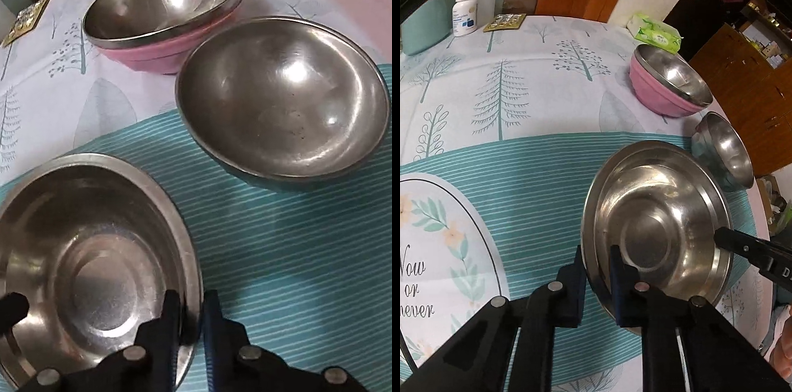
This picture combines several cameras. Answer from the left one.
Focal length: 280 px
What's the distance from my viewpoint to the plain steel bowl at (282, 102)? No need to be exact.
~0.15 meters.

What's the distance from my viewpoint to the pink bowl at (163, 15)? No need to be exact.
~0.20 meters.

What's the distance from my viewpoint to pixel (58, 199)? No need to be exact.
~0.16 meters.

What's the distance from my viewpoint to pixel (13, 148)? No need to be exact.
~0.24 meters.

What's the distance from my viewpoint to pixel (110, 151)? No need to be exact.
~0.20 meters.

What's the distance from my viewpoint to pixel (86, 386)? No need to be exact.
~0.06 meters.

